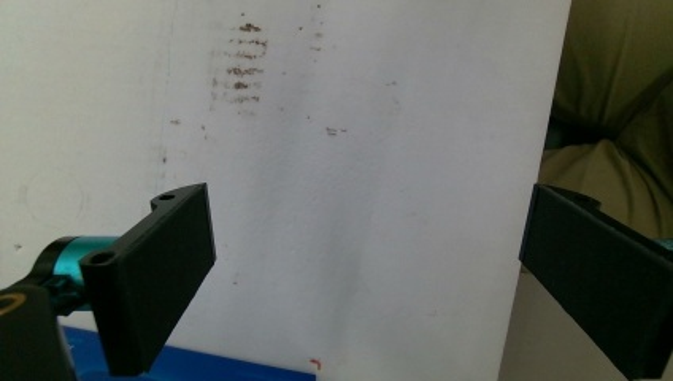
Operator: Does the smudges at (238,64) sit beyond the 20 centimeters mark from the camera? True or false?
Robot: True.
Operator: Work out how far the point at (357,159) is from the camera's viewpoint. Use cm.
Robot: The depth is 26.8 centimeters.
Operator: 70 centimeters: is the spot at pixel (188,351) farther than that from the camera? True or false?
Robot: False.
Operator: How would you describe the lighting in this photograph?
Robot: The lighting is rather dim and soft, with faint shadows across the scene.
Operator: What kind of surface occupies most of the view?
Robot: A flat, marked white surface.
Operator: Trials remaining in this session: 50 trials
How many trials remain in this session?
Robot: There are 50 trials remaining in this session.
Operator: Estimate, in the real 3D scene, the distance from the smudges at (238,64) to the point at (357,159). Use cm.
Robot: Just about 12.0 centimeters.
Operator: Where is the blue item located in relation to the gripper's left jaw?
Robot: The blue item is beneath and beside the lower end of the left jaw.
